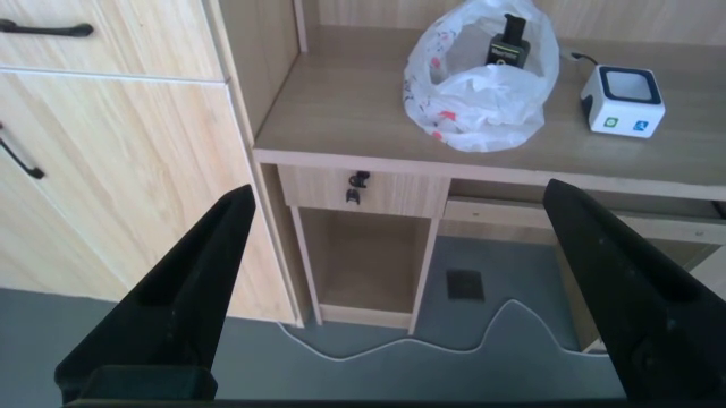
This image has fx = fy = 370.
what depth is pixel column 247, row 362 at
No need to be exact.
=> It's about 37in away.
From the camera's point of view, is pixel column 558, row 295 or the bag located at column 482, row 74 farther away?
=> That would be pixel column 558, row 295.
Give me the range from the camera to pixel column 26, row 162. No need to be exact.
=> Around 24in.
